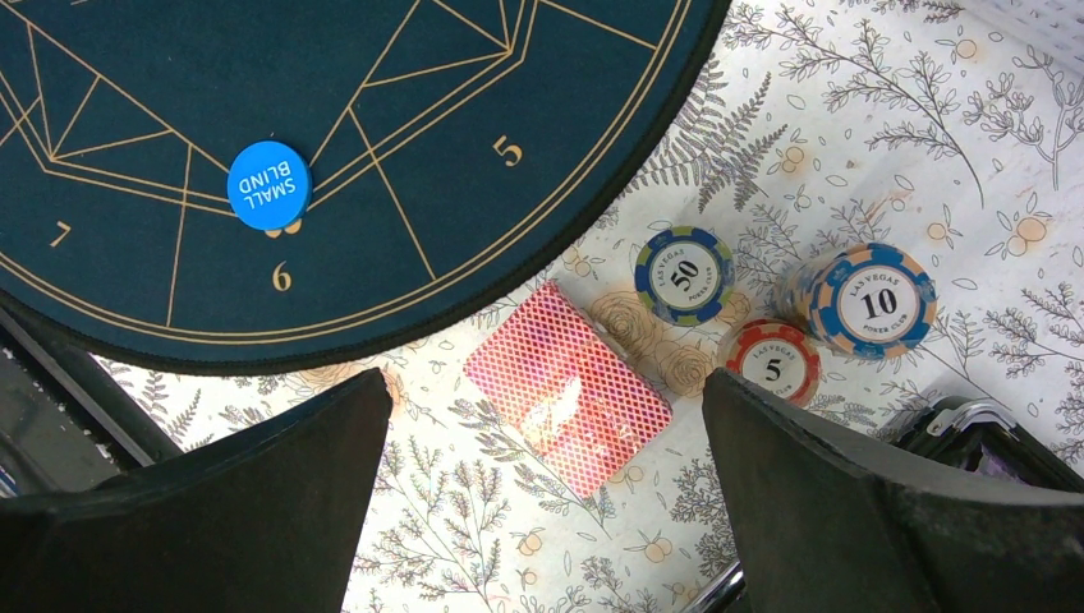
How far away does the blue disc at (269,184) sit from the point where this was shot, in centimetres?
31.0 centimetres.
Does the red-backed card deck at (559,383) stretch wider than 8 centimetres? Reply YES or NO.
NO.
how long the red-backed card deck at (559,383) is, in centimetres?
9.2 centimetres.
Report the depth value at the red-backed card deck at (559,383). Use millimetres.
278 millimetres.
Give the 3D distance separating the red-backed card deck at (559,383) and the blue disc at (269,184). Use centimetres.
19.8 centimetres.
